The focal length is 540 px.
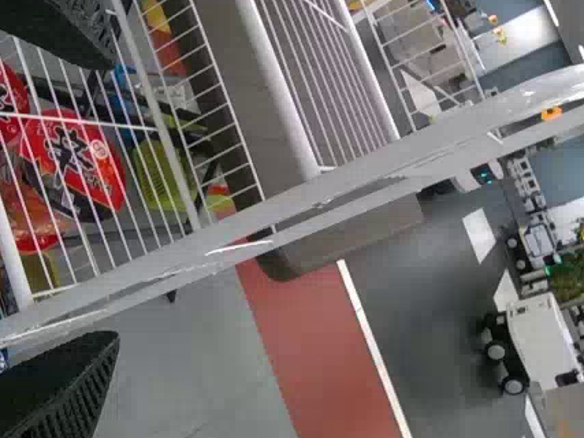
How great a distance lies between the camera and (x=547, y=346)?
4383 millimetres

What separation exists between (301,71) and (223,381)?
1.443 metres

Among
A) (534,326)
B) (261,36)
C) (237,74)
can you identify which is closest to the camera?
(261,36)

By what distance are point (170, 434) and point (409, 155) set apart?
4.377 ft

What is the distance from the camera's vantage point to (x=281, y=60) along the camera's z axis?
1.195ft

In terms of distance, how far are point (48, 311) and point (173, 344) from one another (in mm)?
1175

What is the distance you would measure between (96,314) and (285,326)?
144.7cm

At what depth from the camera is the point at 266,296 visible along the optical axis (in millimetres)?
2079

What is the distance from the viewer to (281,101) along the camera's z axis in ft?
1.084

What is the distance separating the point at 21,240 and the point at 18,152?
0.112m

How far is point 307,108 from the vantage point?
371 millimetres

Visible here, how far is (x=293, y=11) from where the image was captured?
43.3 centimetres

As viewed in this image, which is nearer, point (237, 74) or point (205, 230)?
point (205, 230)

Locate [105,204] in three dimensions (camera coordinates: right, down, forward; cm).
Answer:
(-21.5, -1.7, 64.3)

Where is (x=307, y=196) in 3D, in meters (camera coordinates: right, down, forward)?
(0.010, -0.014, 0.329)

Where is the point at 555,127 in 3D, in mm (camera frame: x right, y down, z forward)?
(255, -88, 500)

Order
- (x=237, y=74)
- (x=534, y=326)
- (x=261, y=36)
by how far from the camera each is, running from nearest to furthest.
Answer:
(x=261, y=36) < (x=237, y=74) < (x=534, y=326)

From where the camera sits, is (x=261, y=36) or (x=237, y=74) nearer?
(x=261, y=36)

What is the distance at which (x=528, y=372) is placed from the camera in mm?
4437

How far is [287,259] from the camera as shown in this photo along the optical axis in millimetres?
644

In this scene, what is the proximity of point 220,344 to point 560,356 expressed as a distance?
365.5 cm

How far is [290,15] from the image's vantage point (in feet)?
1.412
